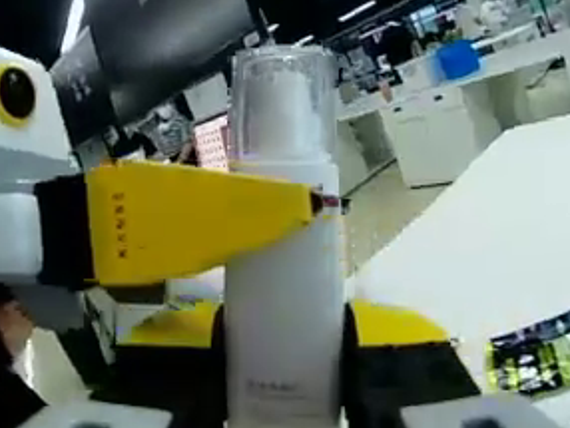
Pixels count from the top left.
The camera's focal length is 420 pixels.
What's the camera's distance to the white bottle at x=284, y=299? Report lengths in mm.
Approx. 93 mm.
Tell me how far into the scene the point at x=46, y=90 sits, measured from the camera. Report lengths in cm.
Approx. 16.0 cm.
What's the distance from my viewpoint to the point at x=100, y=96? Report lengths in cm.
Approx. 131.2 cm.
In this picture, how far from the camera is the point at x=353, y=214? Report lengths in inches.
Approx. 132.9 in.
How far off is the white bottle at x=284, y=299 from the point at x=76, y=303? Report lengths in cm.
Approx. 6.1 cm.
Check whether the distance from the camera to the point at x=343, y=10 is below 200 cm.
No.
